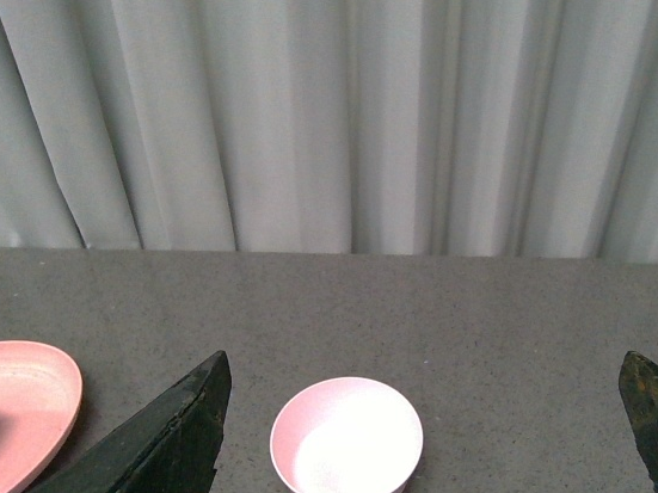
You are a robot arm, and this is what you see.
From the end effector fingertips to the bowl seen at column 346, row 448 it is 0.35 m.
